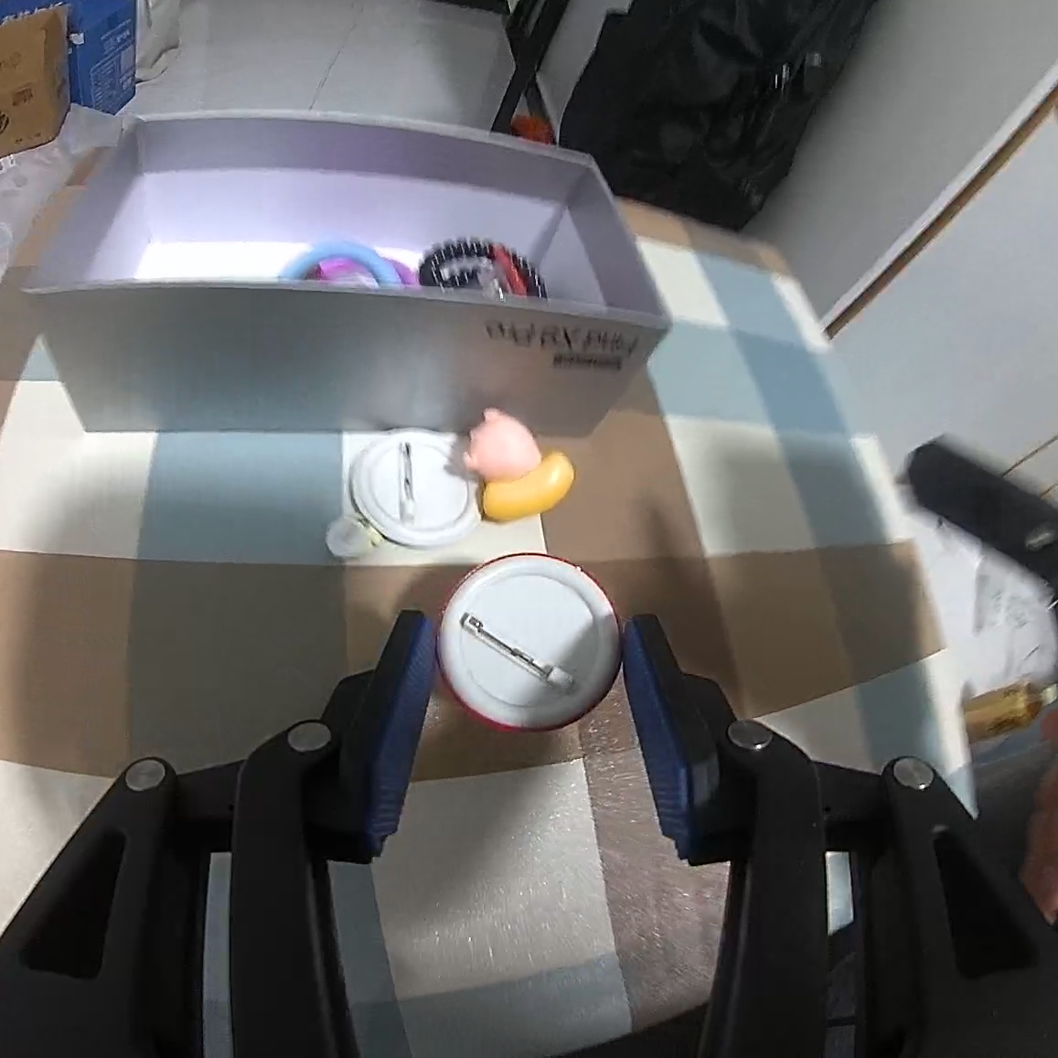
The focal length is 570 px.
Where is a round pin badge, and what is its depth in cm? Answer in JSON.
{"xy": [524, 641], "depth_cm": 12.2}
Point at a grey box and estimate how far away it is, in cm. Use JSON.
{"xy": [343, 354], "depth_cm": 14.3}
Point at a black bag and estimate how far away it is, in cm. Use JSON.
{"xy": [737, 43], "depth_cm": 32.2}
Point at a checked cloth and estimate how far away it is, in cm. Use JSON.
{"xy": [755, 455], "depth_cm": 23.7}
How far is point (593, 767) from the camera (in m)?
0.151
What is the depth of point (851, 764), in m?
0.178
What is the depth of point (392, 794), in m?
0.077
